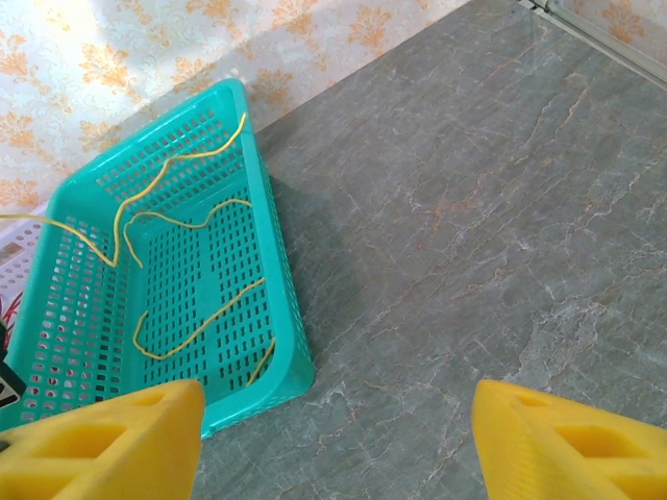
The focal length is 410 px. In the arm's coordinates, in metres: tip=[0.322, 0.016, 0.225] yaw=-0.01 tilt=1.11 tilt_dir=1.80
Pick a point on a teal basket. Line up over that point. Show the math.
Teal basket: pixel (75, 356)
Going straight down, the gripper lands at: (484, 475)
Offset right in the picture ~ -0.338 m
Offset up in the picture ~ 0.103 m
Picture right, in the arm's axes = (cos(yaw), sin(yaw)) = (cos(-0.01), sin(-0.01)) = (1.000, -0.010)
Picture up, in the arm's axes = (-sin(yaw), cos(yaw)) = (0.010, 1.000)
Move = offset right * picture right + offset up * picture up = -0.338 * (1.000, -0.010) + 0.103 * (0.010, 1.000) = (-0.337, 0.106) m
Target = tip + move = (0.322, 0.016) + (-0.337, 0.106) = (-0.015, 0.122) m
Distance to move = sqrt((-0.337)**2 + 0.106**2) = 0.353 m
Lined up before moving (within 0.02 m)? 0.353 >= 0.02, so no
